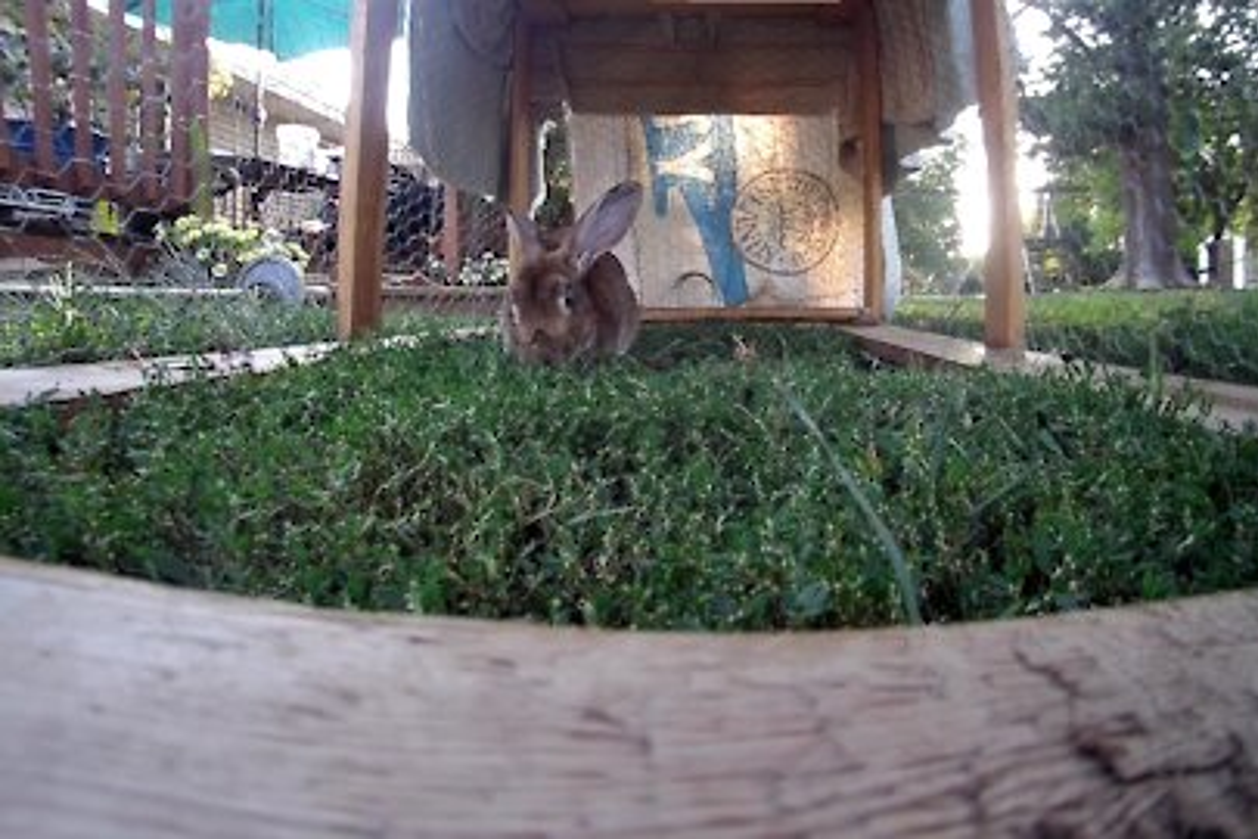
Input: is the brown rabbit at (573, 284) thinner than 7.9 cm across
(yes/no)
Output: no
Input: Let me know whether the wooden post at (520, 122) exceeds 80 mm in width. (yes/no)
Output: no
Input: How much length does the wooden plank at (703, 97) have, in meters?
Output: 0.484 m
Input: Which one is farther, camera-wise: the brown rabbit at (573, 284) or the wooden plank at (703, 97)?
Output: the wooden plank
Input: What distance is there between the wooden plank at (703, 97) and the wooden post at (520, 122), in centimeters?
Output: 35.0 cm
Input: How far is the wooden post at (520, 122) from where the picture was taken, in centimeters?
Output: 299.7 cm
